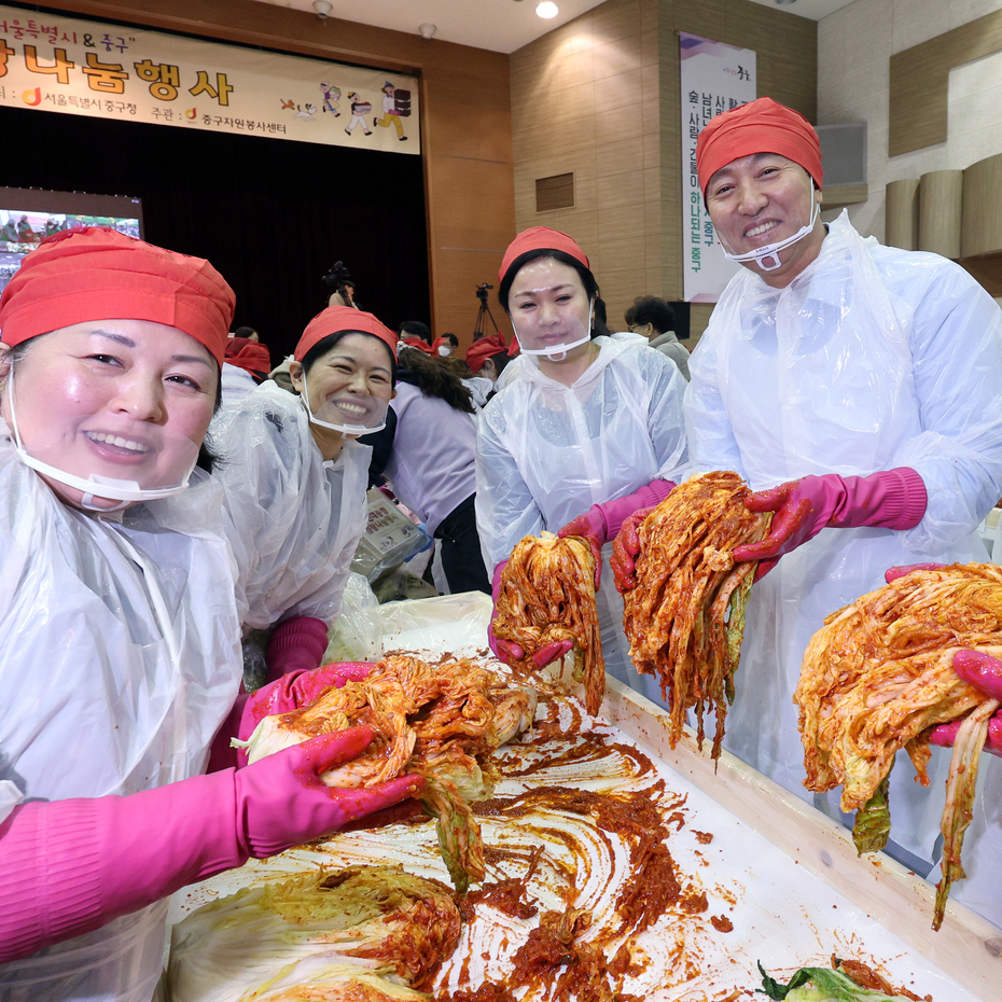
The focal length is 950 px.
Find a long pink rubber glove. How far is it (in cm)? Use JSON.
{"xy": [157, 846], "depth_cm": 73.4}
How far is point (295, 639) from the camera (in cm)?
156.8
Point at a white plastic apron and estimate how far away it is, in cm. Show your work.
Pixel: (818, 426)
Endpoints: (827, 810), (832, 226)
Apparent span = √((832 - 827)² + (810 - 226)²) = 584 px
True span ≈ 80.9 cm
Depth = focal length · true span / apparent span = 950 · 80.9 / 584 = 131.6 cm
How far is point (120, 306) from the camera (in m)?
0.85
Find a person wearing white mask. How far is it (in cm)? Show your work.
Pixel: (837, 418)
Endpoints: (802, 116), (904, 859)
Apparent span = √((904 - 802)² + (859 - 116)²) = 750 px
True span ≈ 101.8 cm
Depth = focal length · true span / apparent span = 950 · 101.8 / 750 = 128.9 cm
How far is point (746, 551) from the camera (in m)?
1.08
